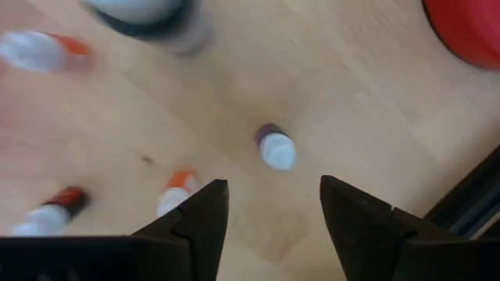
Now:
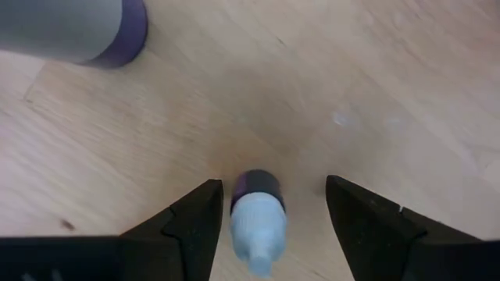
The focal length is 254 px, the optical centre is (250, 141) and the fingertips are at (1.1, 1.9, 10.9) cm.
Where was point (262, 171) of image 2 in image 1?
[273, 125]
